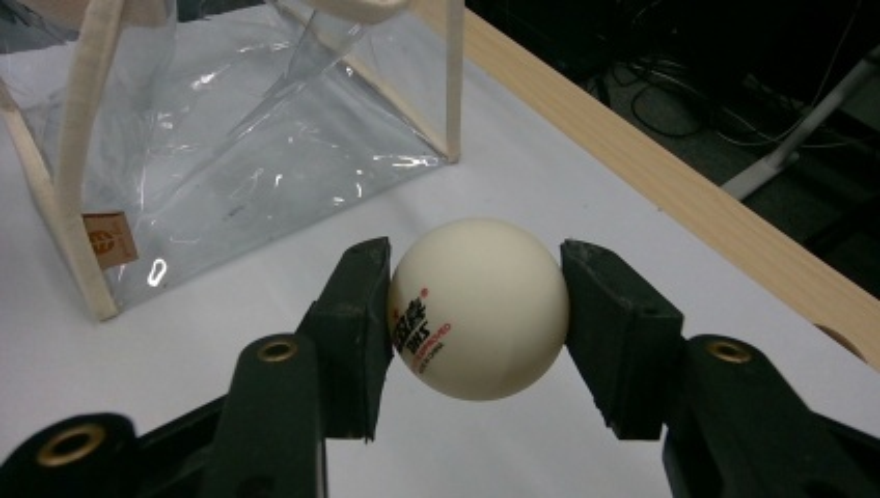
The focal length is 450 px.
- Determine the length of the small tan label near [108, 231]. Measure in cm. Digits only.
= 2.8
